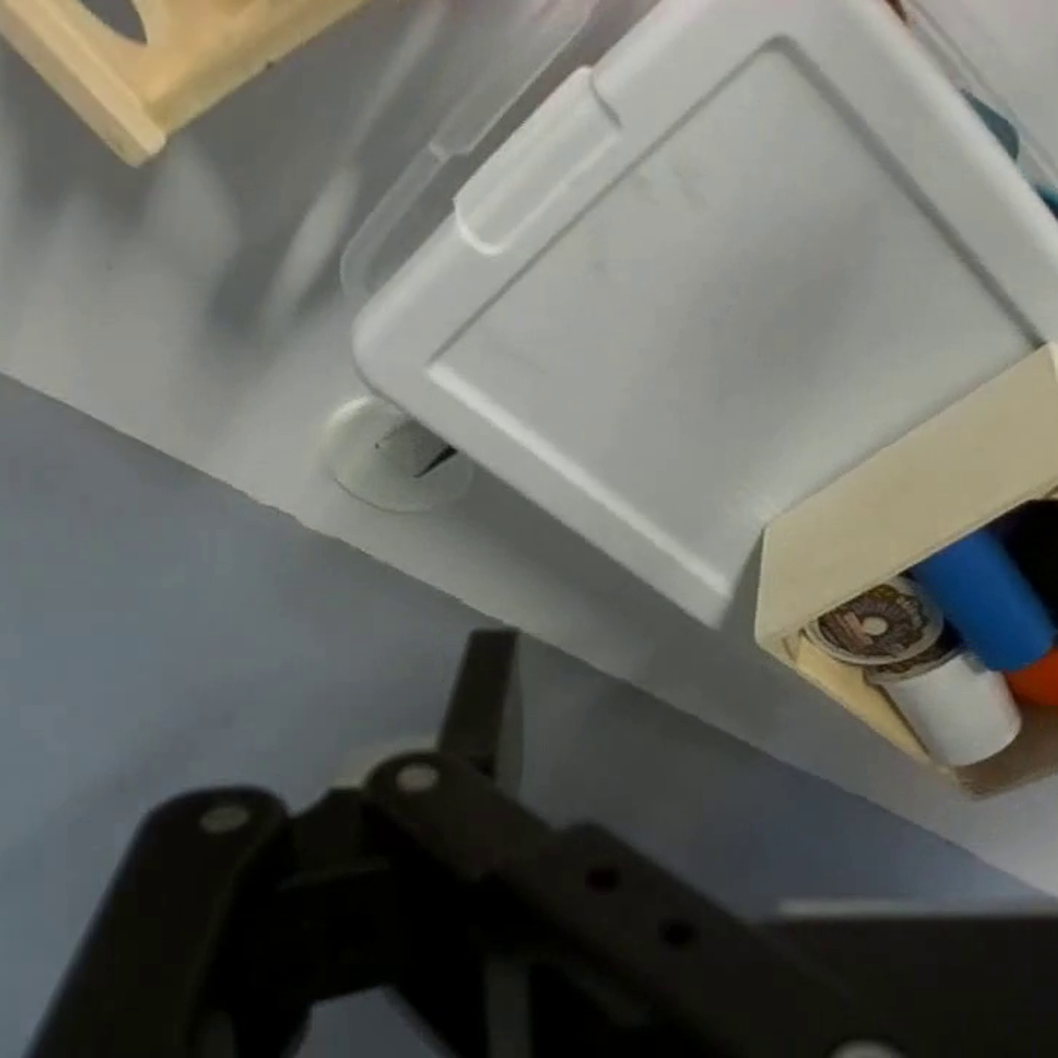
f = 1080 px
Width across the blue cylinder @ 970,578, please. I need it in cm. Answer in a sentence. Width-wise, the blue cylinder @ 970,578 comes in at 2.8cm.
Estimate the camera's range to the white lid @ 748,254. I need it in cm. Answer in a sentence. The camera is separated from the white lid @ 748,254 by 34.3cm.
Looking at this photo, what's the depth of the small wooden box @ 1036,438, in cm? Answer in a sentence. The small wooden box @ 1036,438 has a depth from the camera of 32.9cm.
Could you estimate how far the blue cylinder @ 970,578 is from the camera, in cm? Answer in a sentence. The distance between the lens and the blue cylinder @ 970,578 is 35.4cm.
